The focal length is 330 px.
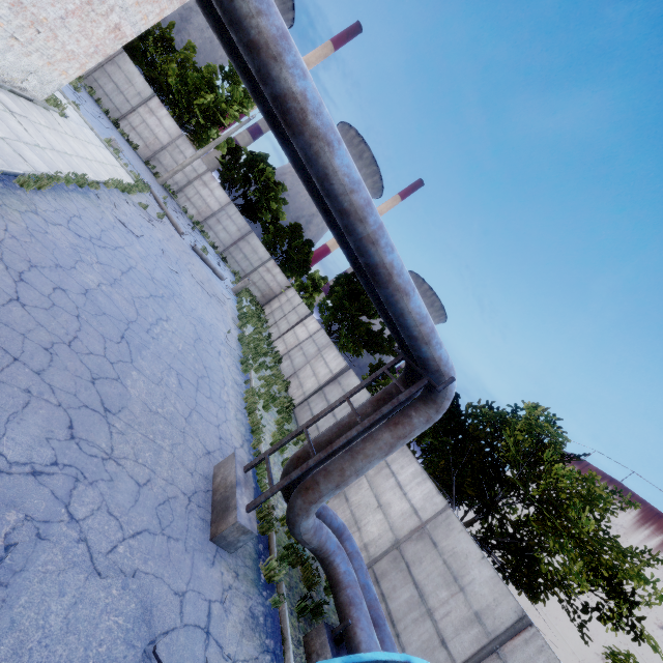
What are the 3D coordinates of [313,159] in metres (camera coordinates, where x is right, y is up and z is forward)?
(-0.23, 2.20, 4.23)

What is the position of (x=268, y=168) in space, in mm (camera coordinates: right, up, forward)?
(-6121, 15935, 32375)

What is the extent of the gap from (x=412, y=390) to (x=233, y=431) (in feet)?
18.3

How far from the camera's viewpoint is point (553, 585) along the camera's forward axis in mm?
10297

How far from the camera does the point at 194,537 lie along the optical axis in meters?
5.48

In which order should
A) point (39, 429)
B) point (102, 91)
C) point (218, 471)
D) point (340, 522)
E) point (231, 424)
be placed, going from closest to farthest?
point (39, 429) → point (218, 471) → point (340, 522) → point (231, 424) → point (102, 91)

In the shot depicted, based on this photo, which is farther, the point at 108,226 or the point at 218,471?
the point at 108,226

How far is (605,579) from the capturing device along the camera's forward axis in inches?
386

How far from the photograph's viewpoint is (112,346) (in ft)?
22.4

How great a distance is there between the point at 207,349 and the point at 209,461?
17.1ft

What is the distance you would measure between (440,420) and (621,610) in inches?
317

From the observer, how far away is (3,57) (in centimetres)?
947

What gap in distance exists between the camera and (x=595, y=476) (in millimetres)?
10625

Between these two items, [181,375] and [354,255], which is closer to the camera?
[354,255]

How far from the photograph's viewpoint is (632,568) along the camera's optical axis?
36.3ft

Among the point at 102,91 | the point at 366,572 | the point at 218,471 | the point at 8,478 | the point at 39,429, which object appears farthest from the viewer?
the point at 102,91

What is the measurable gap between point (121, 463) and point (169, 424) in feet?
5.77

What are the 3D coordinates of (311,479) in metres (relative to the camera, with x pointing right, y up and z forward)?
(-0.40, -2.92, 6.55)

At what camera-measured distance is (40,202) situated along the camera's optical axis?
793 centimetres

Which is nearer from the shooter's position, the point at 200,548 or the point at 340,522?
the point at 200,548

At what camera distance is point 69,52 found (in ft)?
36.2

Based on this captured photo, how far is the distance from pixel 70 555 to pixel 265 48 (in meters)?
5.99

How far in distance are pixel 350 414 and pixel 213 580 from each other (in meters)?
3.74
